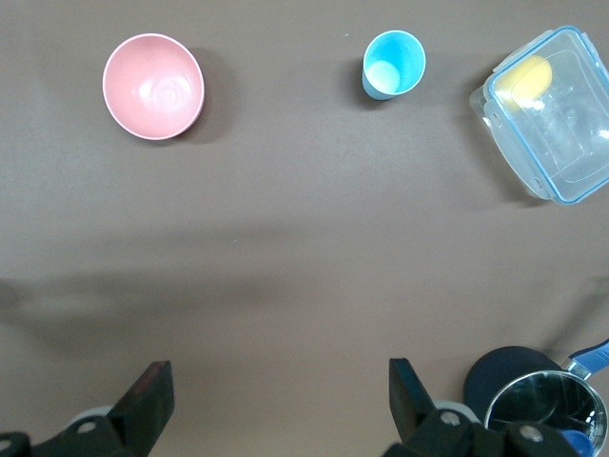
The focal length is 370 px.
what is distance of the point at (197, 144) to the camera about 546 millimetres
what is distance of the point at (313, 126) to the camera about 542 millimetres
what is distance of the point at (462, 324) to the camera about 579 millimetres
what is distance of the point at (435, 272) to the camera about 569 millimetres
what is distance of the point at (228, 308) to the camera about 579 millimetres
what is distance of the point at (545, 87) to the camera about 489 millimetres
how far is it the point at (12, 300) to the point at (313, 126) about 547 millimetres
